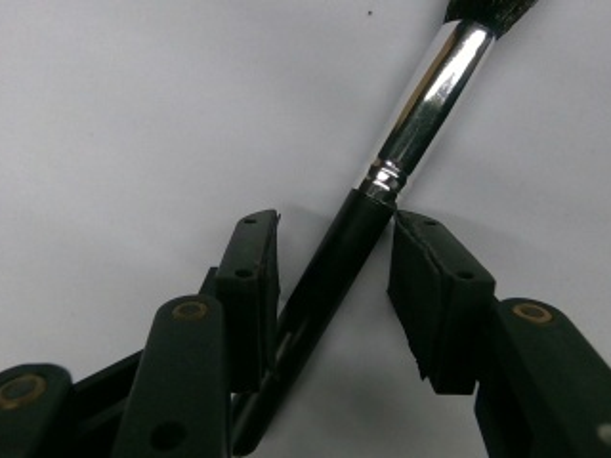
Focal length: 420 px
the spot at (46, 42) z distance from camera: 11.3 cm
the makeup brush at (415, 115) z distance from camera: 9.0 cm
the spot at (337, 73) z distance from camera: 11.0 cm
the spot at (338, 69) z distance from camera: 11.0 cm
the spot at (146, 210) z distance from camera: 11.3 cm
the spot at (306, 277) z distance from camera: 9.3 cm
sensor-to-spot at (155, 228) distance: 11.3 cm
